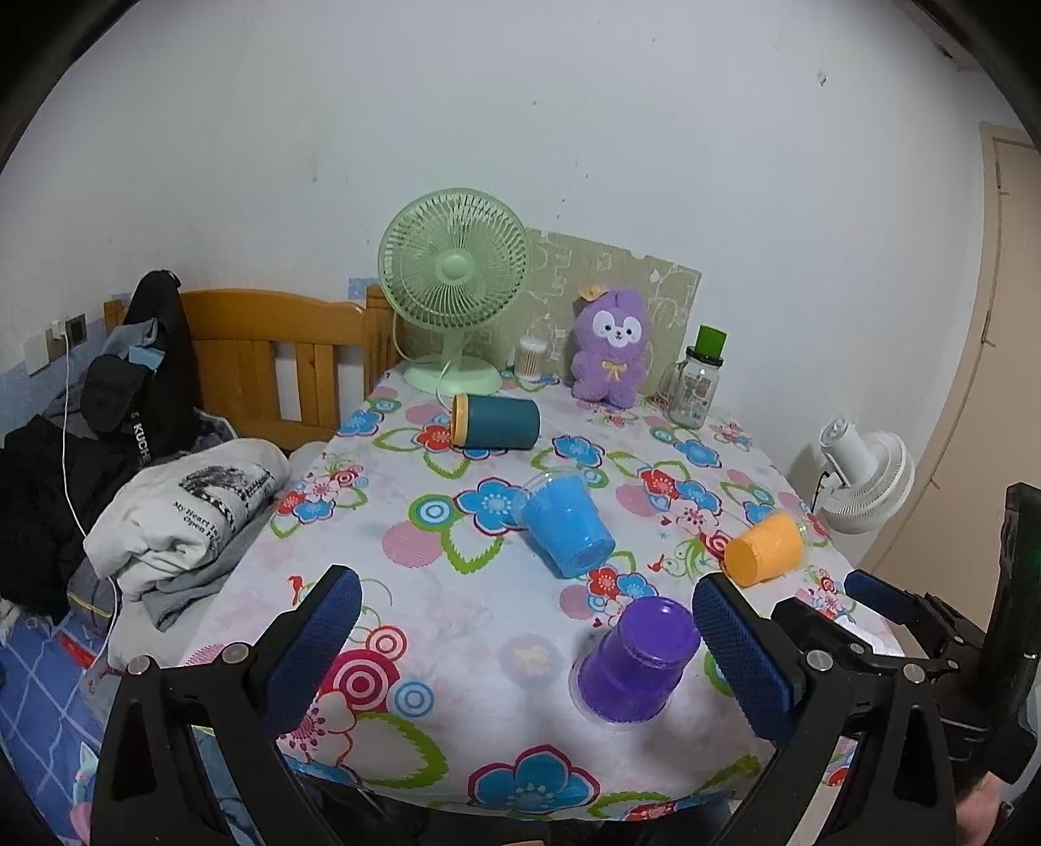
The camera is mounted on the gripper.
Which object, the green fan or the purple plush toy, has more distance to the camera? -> the purple plush toy
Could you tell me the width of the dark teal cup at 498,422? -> 69 millimetres
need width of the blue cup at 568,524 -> 60 millimetres
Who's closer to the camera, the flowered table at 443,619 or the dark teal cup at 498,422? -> the flowered table
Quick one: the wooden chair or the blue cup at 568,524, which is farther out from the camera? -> the wooden chair
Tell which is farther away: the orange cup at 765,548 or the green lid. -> the green lid
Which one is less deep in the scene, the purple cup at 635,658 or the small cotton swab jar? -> the purple cup
